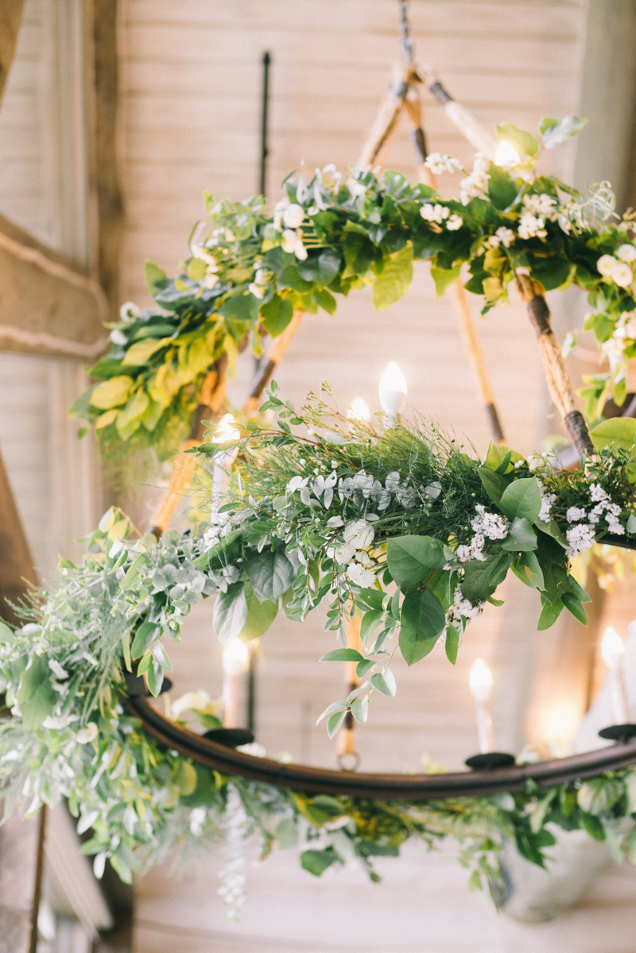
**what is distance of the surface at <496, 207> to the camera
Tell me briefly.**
Maybe 4.7ft.

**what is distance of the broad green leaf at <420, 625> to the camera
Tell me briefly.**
Maybe 3.5ft.

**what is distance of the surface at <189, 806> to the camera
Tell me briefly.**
Maybe 5.2ft.

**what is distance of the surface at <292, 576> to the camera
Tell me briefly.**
Maybe 3.7ft.

